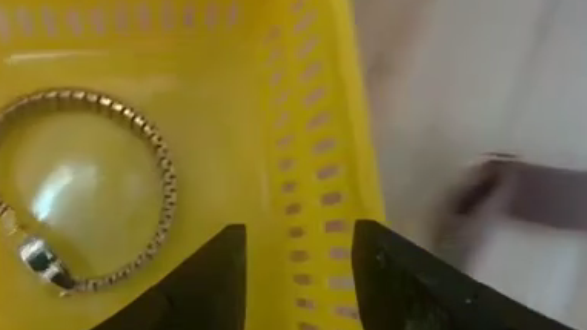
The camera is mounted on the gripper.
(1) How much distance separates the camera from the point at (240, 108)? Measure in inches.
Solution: About 6.6 in.
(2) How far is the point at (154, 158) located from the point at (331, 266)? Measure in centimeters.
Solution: Roughly 6.6 cm in a straight line.
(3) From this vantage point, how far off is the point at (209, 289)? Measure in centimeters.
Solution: Maybe 7.2 cm.
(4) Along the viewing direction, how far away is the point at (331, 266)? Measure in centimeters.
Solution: Somewhere near 13.2 cm.
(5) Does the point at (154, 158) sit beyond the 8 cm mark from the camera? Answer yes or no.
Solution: yes
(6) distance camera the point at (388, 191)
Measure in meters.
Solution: About 0.177 m.
